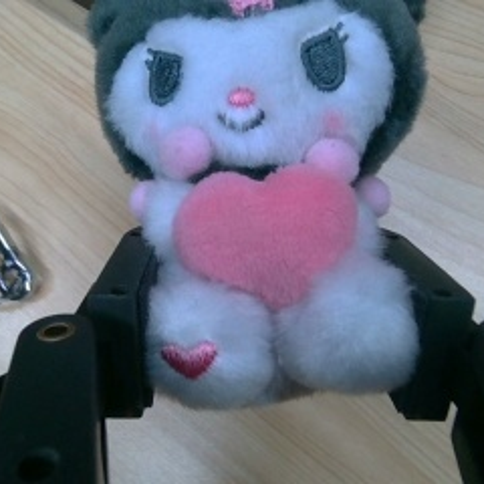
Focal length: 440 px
open gripper how much for the pink heart at (263,232), in cm? -> 2.9
